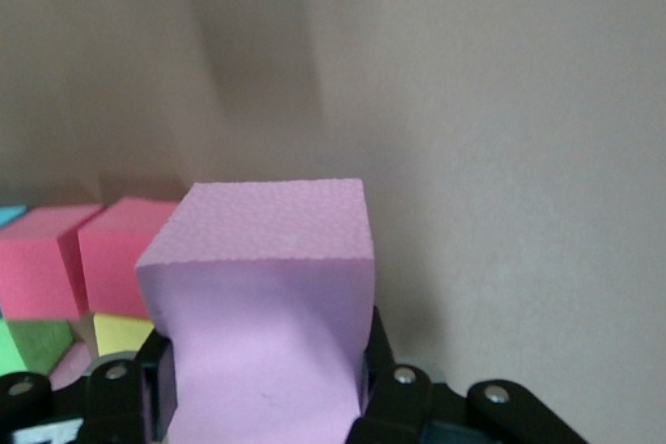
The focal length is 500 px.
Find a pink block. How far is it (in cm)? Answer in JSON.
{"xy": [34, 255], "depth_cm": 32.2}
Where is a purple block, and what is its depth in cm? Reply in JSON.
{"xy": [256, 273], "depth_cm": 12.0}
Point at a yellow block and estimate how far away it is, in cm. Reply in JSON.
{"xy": [116, 332], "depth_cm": 32.7}
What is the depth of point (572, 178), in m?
0.31
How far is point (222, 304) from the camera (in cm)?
12.4
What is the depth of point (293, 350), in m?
0.13
